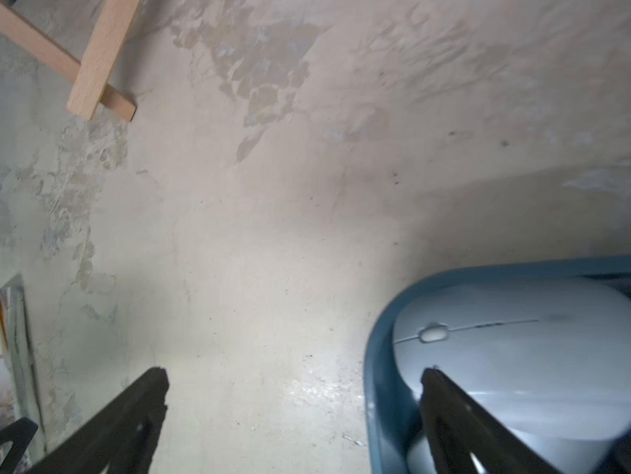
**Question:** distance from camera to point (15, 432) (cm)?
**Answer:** From the lens, point (15, 432) is about 19.6cm away.

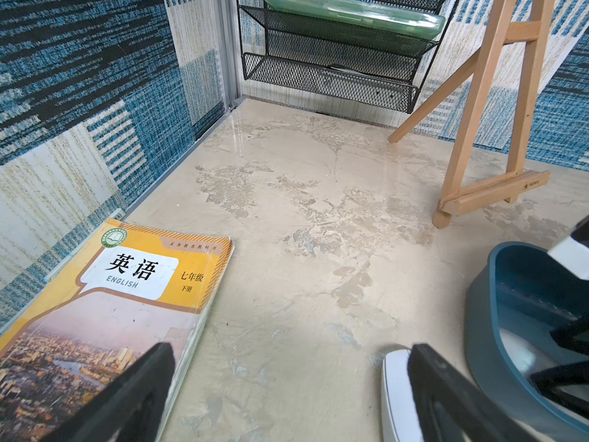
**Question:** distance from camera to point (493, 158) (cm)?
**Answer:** From the lens, point (493, 158) is about 47.9cm away.

